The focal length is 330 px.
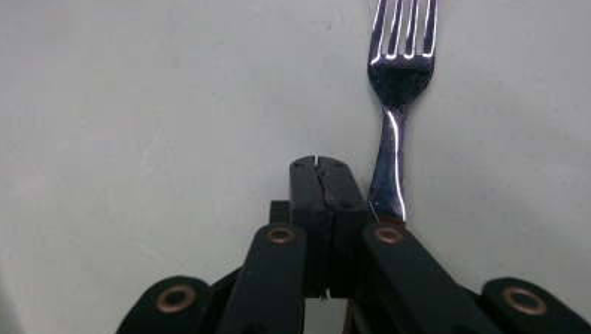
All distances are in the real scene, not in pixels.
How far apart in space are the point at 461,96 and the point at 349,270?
0.079m

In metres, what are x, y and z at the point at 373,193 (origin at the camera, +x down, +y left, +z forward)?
(0.009, -0.027, 0.112)

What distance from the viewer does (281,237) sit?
2.78 inches

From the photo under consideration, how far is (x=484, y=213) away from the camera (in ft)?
0.337

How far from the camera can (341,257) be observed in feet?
0.253

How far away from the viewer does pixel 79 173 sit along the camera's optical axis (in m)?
0.140

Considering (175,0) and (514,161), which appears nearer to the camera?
(514,161)

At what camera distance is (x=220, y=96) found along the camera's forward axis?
0.139m

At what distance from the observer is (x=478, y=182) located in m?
0.106

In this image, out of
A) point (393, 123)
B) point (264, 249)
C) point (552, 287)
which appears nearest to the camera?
point (264, 249)

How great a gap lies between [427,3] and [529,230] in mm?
94

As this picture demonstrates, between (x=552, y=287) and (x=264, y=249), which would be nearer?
(x=264, y=249)

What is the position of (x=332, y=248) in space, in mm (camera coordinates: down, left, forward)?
(19, -9, 77)

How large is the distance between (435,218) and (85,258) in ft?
0.428

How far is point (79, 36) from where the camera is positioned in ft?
0.558

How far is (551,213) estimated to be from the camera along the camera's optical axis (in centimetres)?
9.9

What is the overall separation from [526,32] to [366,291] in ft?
0.375

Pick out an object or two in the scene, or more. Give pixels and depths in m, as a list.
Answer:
- shiny metal fork (397, 82): 0.123 m
